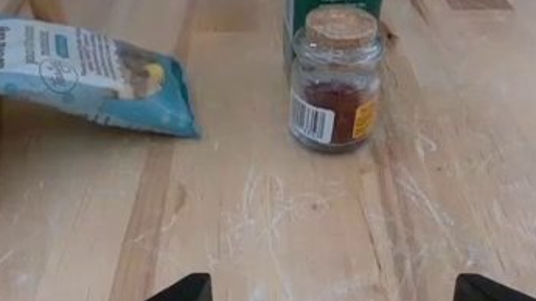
(1) open gripper how much for the jar located at (x=336, y=42)?
Solution: 0.040 m
(2) Length of the jar located at (x=336, y=42) (longest side)?
Solution: 0.064 m
(3) Please tell me the depth of the jar located at (x=336, y=42) as seen from the camera.
Solution: 0.207 m
(4) Tell me the distance from the viewpoint to the packet.
Solution: 0.216 m
